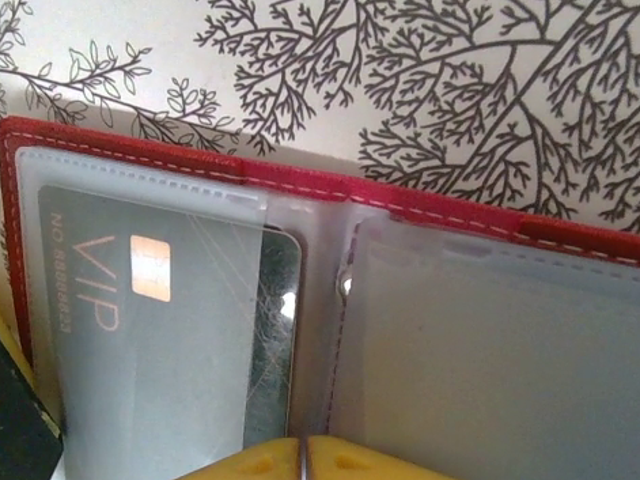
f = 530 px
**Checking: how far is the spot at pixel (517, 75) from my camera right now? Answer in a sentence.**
Measured from the camera, the spot at pixel (517, 75) is 70 millimeters away.

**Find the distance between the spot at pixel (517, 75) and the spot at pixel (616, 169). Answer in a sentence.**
The spot at pixel (616, 169) lies at a distance from the spot at pixel (517, 75) of about 17 millimeters.

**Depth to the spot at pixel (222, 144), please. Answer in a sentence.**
Measured from the camera, the spot at pixel (222, 144) is 91 millimeters away.

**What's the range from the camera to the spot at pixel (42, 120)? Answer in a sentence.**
As far as I can tell, the spot at pixel (42, 120) is 108 millimeters from the camera.

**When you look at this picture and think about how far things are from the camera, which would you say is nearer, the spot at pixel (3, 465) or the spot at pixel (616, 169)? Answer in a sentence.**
Of the spot at pixel (3, 465) and the spot at pixel (616, 169), the lower depth value goes to the spot at pixel (616, 169).

